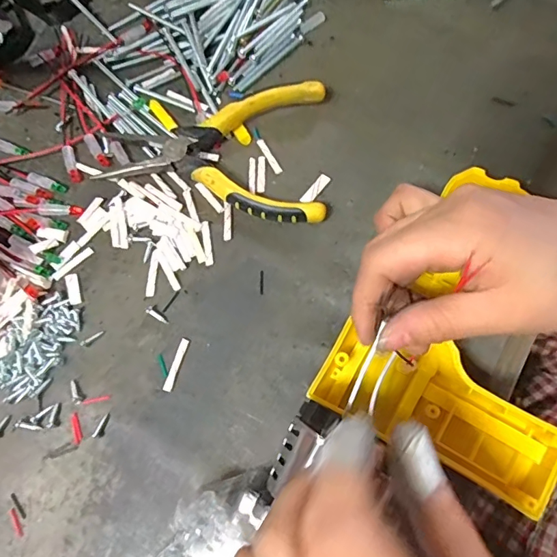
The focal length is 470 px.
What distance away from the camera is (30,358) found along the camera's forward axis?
0.880ft

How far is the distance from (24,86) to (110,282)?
170 mm

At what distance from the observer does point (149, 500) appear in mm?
244

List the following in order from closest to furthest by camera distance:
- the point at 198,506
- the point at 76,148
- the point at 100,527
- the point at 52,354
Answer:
1. the point at 198,506
2. the point at 100,527
3. the point at 52,354
4. the point at 76,148

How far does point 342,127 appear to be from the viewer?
313 mm

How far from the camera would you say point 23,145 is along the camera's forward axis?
0.322 metres

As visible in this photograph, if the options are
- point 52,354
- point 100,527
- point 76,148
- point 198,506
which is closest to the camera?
point 198,506

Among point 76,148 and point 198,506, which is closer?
point 198,506

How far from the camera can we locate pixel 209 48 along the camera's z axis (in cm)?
34.1

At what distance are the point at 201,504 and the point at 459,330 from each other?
0.461 ft

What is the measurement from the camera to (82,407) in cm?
26.2

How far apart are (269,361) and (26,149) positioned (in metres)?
0.222

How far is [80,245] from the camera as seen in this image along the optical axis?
0.294 metres

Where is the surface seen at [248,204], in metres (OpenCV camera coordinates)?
(-0.018, -0.045, 0.284)

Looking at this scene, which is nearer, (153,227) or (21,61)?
(153,227)

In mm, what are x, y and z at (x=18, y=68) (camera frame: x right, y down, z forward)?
(-191, -154, 343)

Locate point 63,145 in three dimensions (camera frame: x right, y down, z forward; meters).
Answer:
(-0.145, -0.089, 0.315)

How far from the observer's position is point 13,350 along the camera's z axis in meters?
0.269

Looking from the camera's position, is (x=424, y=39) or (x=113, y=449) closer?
(x=113, y=449)

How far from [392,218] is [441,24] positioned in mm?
191

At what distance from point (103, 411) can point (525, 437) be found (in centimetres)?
22.4

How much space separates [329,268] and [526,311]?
12.0cm

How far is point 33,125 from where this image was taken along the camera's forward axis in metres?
0.328
